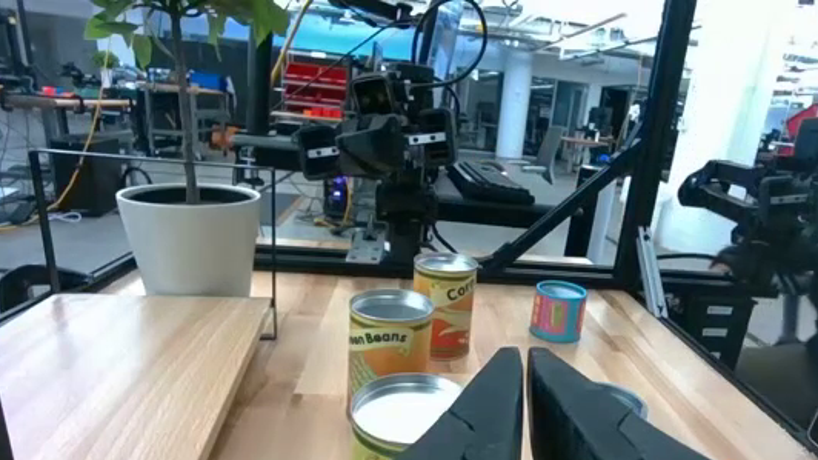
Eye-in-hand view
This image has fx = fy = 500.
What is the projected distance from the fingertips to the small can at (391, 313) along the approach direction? Approximately 25.4 cm.
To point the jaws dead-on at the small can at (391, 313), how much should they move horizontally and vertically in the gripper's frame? 7.8 cm left, then 9.7 cm down.
